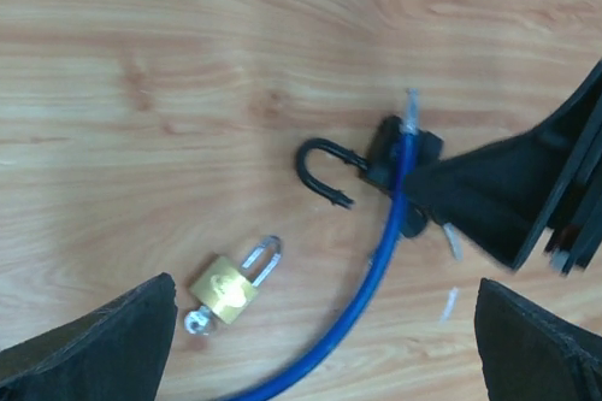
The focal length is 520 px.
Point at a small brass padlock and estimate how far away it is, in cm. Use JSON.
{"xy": [224, 289], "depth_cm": 33.7}
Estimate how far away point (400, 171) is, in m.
0.38
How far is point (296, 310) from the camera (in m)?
0.38
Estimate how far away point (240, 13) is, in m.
0.35
